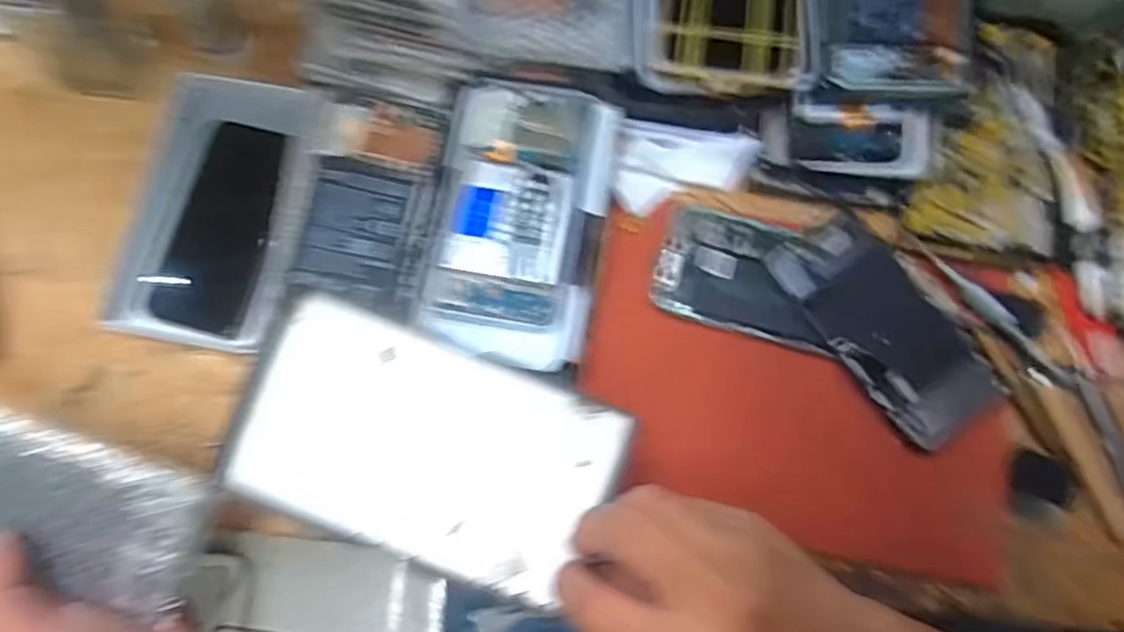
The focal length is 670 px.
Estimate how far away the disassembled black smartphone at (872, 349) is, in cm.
40.8
